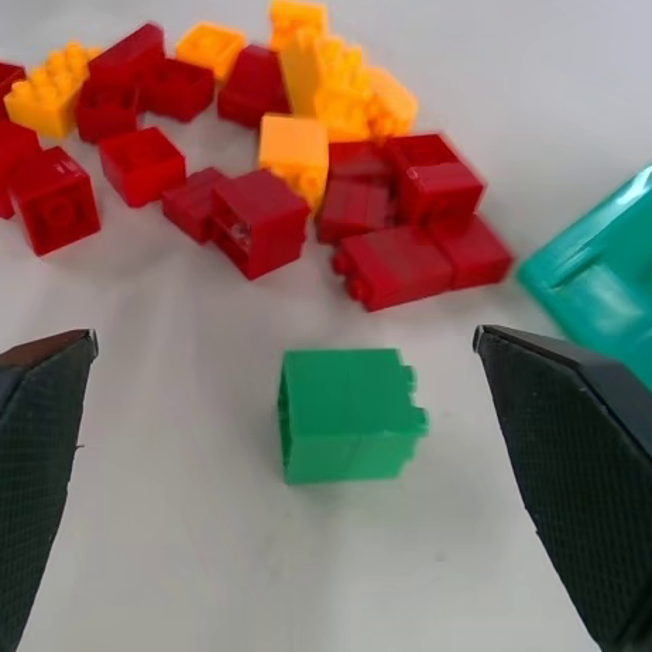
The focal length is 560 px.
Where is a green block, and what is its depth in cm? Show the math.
Location: (350, 422)
Edges: (351, 351), (353, 479)
Size in the image = sqrt((353 - 351)^2 + (479 - 351)^2) = 128 px
Real size ≈ 4.0 cm
Depth = focal length * real size / size in the image = 560 * 4.0 / 128 = 17.5 cm
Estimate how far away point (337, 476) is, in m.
0.17
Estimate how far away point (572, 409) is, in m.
0.07
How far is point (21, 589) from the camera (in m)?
0.07
